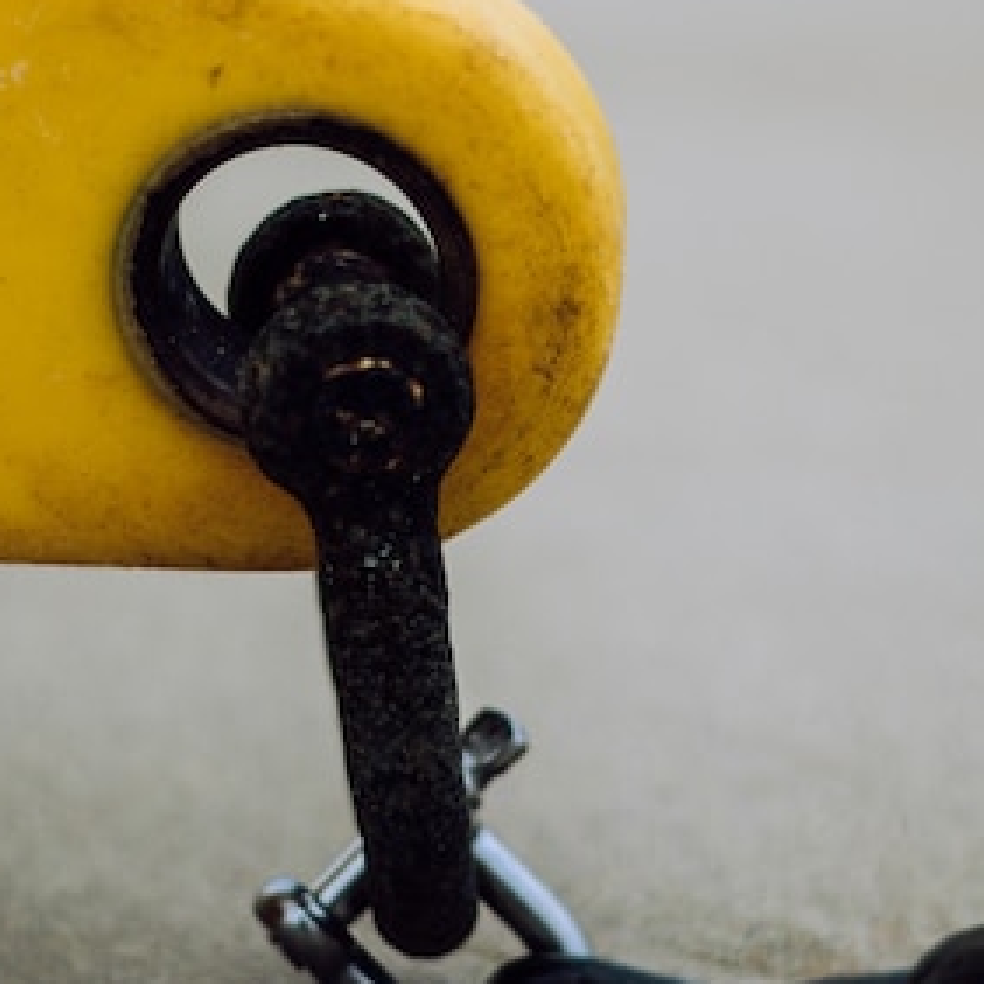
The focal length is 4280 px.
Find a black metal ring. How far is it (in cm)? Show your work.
Pixel: (180, 295)
Opposite edges: (120, 320), (435, 176)
Size in pixels = √((435 − 120)² + (320 − 176)²) = 346 px
True size ≈ 5.7 cm
Distance = focal length × true size ÷ size in pixels = 4280 × 5.7 ÷ 346 = 70.5 cm
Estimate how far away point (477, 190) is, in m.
0.689
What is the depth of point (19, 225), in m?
0.697
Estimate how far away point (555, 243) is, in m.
0.693
